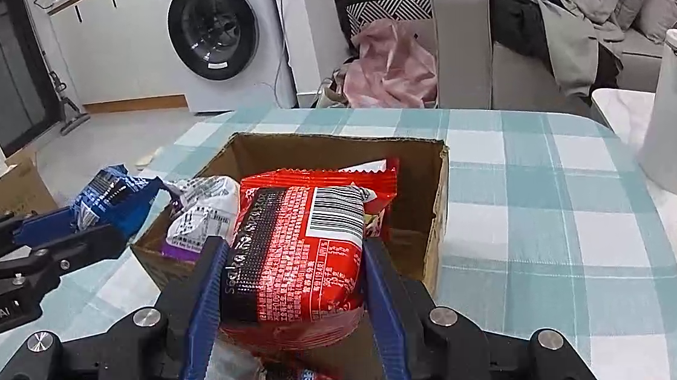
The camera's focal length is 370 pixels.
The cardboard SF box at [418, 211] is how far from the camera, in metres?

0.331 metres

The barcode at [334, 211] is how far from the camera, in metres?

0.125 metres

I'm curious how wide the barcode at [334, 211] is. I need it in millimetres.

18 millimetres

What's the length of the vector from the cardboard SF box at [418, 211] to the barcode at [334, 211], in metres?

0.233 metres

